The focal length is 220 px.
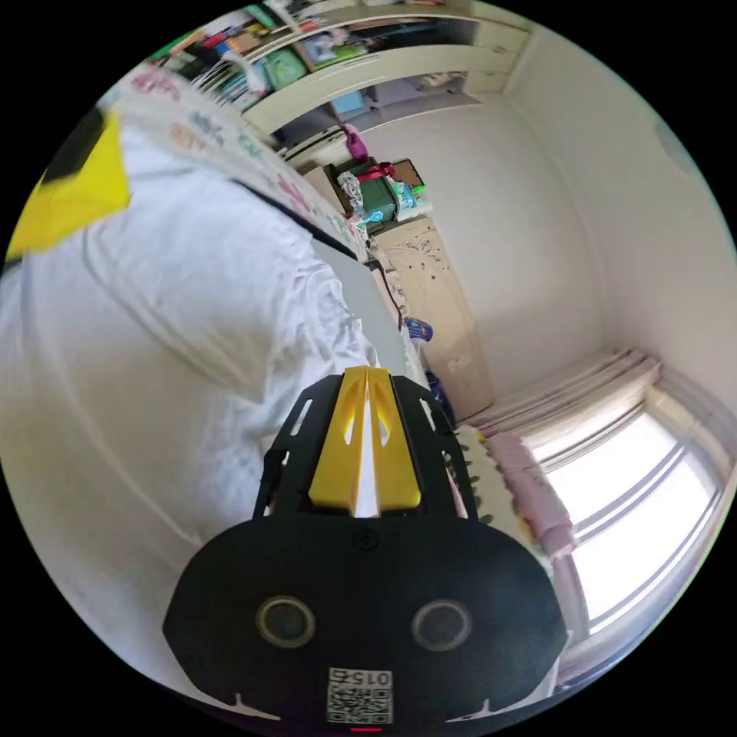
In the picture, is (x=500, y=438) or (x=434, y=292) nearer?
(x=500, y=438)

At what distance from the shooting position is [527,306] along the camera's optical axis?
2013 millimetres

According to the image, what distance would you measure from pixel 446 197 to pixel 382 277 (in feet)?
4.56

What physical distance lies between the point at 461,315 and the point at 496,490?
1.83 m

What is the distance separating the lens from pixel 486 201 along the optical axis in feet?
5.41

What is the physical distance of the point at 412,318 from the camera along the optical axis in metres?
2.14

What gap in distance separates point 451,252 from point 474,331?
35.68 inches

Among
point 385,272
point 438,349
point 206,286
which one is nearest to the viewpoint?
point 206,286

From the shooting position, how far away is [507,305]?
6.788 ft

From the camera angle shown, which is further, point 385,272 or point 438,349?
point 438,349

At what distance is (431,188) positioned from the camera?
1703mm

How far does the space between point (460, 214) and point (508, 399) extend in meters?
2.24

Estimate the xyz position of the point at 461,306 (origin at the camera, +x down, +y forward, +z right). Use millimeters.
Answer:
(-764, 2140, 1036)

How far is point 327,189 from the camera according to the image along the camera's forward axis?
1.22 metres

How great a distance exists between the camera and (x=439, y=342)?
2.27 metres

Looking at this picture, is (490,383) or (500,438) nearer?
(500,438)

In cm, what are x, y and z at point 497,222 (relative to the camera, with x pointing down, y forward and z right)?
(-166.7, 172.0, 141.9)

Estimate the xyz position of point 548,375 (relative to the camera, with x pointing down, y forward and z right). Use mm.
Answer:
(-30, 2226, 2374)

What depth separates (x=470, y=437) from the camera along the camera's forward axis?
1.28m

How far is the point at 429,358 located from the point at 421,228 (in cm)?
137.9

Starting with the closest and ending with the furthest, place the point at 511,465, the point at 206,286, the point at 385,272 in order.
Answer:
the point at 206,286 → the point at 511,465 → the point at 385,272

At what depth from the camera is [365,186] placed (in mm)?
1414

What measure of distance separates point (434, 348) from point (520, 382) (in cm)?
129.5
